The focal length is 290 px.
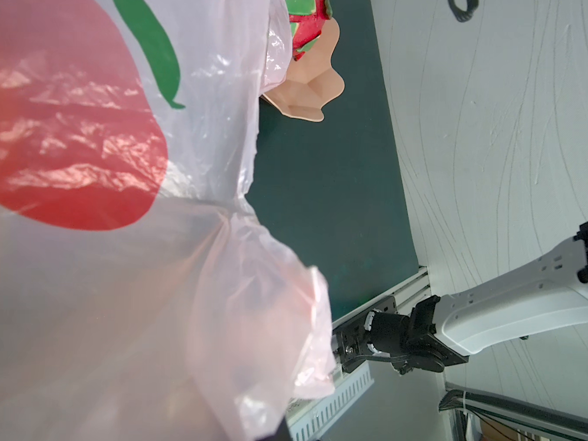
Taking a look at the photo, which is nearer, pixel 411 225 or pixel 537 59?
pixel 537 59

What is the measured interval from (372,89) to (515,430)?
2.613 ft

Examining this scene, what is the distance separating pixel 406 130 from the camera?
756mm

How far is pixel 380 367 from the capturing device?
582 millimetres

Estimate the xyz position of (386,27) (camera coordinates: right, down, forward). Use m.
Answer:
(0.213, -0.433, 0.737)

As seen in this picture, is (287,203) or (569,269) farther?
(287,203)

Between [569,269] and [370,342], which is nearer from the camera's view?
[569,269]

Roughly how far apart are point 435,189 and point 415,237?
12.0 cm

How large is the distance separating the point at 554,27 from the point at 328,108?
1.393 feet

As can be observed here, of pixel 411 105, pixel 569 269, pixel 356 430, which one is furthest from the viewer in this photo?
pixel 411 105

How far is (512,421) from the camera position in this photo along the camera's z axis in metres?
0.718

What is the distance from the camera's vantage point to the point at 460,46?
2.205 feet

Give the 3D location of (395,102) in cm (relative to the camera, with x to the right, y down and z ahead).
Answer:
(24.0, -27.1, 75.8)

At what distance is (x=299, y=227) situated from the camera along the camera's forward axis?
444 mm

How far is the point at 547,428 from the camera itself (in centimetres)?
68.5

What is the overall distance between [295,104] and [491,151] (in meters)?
0.470

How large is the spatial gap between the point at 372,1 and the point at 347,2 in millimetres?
162

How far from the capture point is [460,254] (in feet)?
2.434

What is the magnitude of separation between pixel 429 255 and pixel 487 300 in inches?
15.77

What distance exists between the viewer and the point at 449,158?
2.352 ft

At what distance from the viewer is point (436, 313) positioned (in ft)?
1.484

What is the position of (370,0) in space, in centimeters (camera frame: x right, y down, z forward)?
(17.2, -48.0, 70.8)

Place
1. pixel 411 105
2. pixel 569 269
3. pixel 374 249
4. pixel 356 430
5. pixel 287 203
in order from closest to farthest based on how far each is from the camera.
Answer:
pixel 569 269
pixel 287 203
pixel 356 430
pixel 374 249
pixel 411 105
